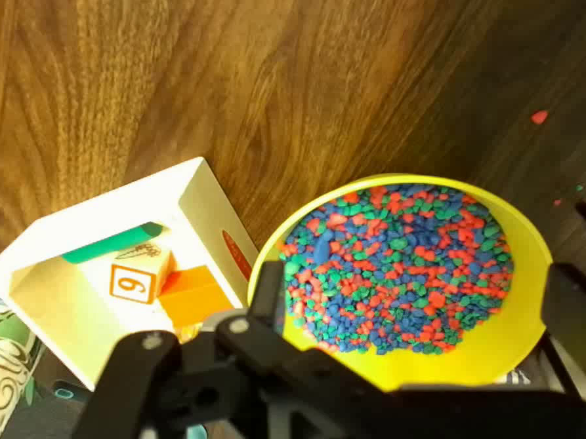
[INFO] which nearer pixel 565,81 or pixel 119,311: pixel 565,81
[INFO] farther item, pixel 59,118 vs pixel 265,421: pixel 59,118
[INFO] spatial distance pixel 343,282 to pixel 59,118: 205 millimetres
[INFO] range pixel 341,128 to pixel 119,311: 223 millimetres
